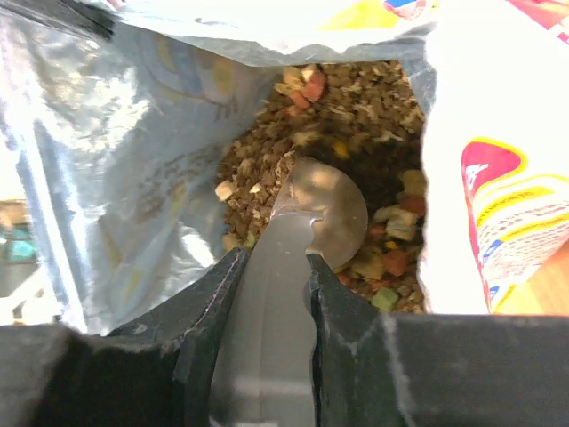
Q1. Could you tell me how far apart pixel (420, 386) and pixel (200, 213) really are? Answer in a sentence.
A1. The actual distance between pixel (420, 386) and pixel (200, 213) is close to 21.2 centimetres.

Q2. Please compute the straight-line distance between pixel (65, 94) and pixel (301, 264). Tell me briefly.
A2. Straight-line distance, pixel (65, 94) to pixel (301, 264): 9.8 centimetres.

Q3. From pixel (31, 170), how far is pixel (415, 408)? Answer in a sentence.
A3. The distance of pixel (31, 170) from pixel (415, 408) is about 13.8 centimetres.

Q4. Depth estimate for pixel (301, 264), please. Answer in a sentence.
A4. The camera sees pixel (301, 264) at a depth of 13.0 centimetres.

Q5. Tell me the distance between the camera and pixel (420, 386). Answer in a sentence.
A5. Measured from the camera, pixel (420, 386) is 3.3 centimetres away.

Q6. Between pixel (31, 170) and pixel (200, 213), what's closest to the camera? Answer in a sentence.
A6. The nearer to the camera, of pixel (31, 170) and pixel (200, 213), is pixel (31, 170).

Q7. what is distance of pixel (205, 368) to the camera
Answer in a sentence.
A7. Relative to the camera, pixel (205, 368) sits at a depth of 8.4 centimetres.

Q8. Pixel (415, 408) is less than 7.1 centimetres from camera, true? Return a boolean.
A8. true

